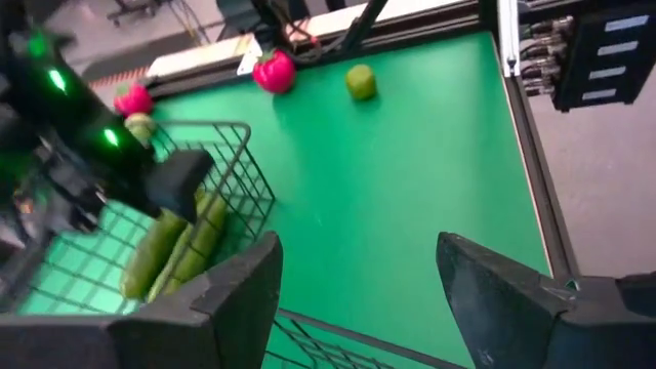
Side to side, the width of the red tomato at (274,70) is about 7cm.
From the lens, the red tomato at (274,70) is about 55cm away.
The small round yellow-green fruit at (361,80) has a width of 4cm.
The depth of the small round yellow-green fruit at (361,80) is 48cm.
